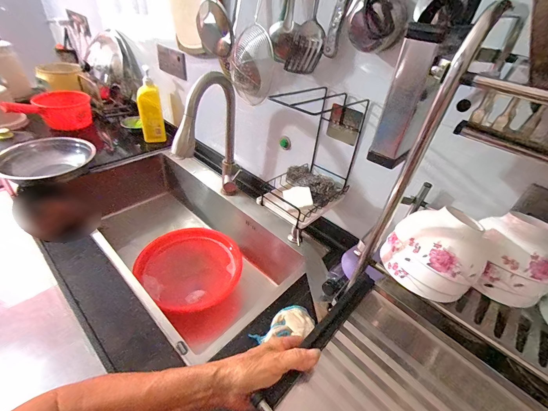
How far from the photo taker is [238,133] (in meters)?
0.816

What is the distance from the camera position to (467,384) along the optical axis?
0.558 meters

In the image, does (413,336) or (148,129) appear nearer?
(413,336)

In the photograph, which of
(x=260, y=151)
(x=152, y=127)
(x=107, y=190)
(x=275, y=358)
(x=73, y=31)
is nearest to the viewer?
(x=275, y=358)

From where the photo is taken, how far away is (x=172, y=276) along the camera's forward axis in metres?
0.817

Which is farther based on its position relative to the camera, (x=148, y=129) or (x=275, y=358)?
(x=148, y=129)

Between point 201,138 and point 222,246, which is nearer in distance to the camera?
point 222,246

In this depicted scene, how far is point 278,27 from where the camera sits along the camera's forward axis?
0.568 metres

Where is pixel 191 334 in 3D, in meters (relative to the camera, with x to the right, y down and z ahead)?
(-0.241, 0.377, 0.792)

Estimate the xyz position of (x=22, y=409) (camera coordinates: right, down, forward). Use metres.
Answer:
(-0.253, 0.206, 0.274)

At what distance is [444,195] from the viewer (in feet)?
1.761

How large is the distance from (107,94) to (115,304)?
3.535 feet

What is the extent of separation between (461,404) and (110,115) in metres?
1.657

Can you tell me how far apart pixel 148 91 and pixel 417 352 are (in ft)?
3.896

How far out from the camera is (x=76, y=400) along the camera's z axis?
0.281 m

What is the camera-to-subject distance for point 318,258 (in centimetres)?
74.0

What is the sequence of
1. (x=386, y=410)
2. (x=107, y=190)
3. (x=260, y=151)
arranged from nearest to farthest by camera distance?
(x=386, y=410) → (x=260, y=151) → (x=107, y=190)

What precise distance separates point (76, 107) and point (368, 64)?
1.200 metres

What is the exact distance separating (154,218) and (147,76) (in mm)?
562

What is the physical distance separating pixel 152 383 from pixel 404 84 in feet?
1.421

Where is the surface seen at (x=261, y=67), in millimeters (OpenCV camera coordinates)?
(-32, -358, 705)

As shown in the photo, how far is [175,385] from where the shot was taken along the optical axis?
0.298 m

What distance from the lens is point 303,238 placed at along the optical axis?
769 millimetres
